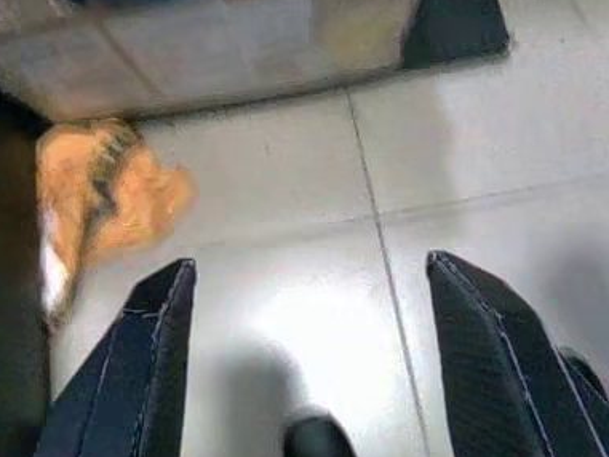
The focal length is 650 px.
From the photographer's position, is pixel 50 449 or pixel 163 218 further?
pixel 163 218

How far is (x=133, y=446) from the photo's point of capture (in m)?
0.071

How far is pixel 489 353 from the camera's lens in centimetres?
8.8

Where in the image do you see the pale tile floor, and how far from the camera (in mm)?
(481,133), 732 mm

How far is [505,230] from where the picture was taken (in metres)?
0.713

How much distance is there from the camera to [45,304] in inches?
25.70

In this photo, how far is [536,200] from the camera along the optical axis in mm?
718

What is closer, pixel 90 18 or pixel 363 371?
pixel 90 18

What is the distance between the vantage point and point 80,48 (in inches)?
20.62

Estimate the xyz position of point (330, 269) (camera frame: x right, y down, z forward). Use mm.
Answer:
(26, 42, 700)

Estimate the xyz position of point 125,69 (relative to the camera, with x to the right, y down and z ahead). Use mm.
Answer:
(-164, -146, 576)

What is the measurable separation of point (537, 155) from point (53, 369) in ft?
1.855

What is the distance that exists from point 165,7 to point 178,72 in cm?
11.7

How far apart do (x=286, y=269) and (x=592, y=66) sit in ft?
1.335

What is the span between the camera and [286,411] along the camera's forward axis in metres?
0.671

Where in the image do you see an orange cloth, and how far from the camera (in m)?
[99,198], 0.679 m

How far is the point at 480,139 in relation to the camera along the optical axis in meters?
0.730

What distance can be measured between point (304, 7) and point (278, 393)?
0.381 meters

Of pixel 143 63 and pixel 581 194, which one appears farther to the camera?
pixel 581 194
